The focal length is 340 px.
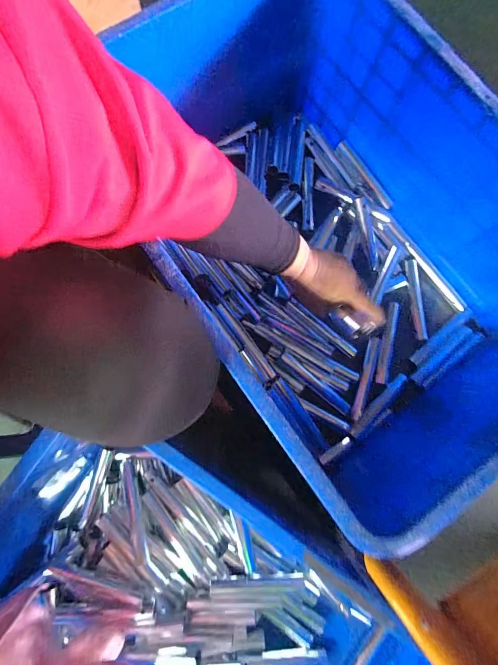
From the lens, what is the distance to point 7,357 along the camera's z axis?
283 mm

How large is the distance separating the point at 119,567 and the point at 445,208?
2.370 ft

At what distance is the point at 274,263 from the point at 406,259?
0.314 metres

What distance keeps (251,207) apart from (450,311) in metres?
0.428

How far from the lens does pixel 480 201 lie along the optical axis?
18.00 inches

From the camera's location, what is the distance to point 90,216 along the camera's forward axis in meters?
0.206

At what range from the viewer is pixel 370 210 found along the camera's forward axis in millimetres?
585

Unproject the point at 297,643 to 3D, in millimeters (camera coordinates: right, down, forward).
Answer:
(75, 480, 520)

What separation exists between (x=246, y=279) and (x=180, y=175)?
1.049 feet

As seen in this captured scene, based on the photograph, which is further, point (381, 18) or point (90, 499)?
point (90, 499)

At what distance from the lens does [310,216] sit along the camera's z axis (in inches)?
24.25

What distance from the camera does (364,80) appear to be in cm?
49.9

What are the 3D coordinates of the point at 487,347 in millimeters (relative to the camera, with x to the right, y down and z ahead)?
(381, 25, 536)

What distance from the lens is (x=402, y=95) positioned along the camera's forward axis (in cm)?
46.3

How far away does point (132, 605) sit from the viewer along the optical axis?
478 millimetres

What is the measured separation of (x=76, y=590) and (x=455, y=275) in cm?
78.0

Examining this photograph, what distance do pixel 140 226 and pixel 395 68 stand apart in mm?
433

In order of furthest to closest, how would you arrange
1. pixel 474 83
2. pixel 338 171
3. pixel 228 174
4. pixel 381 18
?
pixel 338 171, pixel 381 18, pixel 474 83, pixel 228 174

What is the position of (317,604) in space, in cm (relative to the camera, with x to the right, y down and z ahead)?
(10.7, 42.6, 52.7)

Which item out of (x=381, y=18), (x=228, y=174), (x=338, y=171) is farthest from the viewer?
(x=338, y=171)

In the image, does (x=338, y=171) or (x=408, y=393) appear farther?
(x=338, y=171)

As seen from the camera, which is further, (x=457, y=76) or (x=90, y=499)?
(x=90, y=499)

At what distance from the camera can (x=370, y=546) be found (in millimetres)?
293
